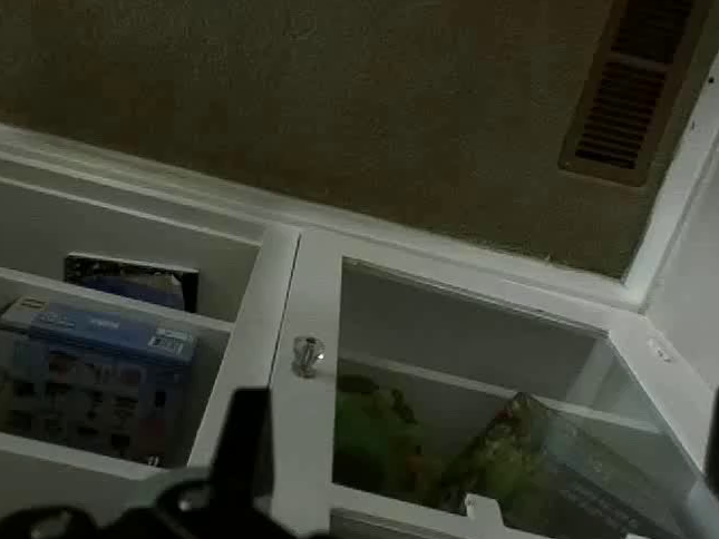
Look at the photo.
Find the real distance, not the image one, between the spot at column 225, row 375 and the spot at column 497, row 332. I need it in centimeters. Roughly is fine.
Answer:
~50cm
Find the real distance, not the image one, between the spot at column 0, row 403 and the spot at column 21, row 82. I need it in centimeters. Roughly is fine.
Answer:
~55cm
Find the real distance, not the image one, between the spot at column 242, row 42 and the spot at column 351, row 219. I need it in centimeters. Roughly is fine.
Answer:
~29cm
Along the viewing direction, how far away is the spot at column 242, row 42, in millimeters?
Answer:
Maybe 1139mm.
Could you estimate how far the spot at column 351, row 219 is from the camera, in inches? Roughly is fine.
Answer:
Somewhere near 47in.
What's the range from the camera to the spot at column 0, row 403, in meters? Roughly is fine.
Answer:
Looks like 0.81m.
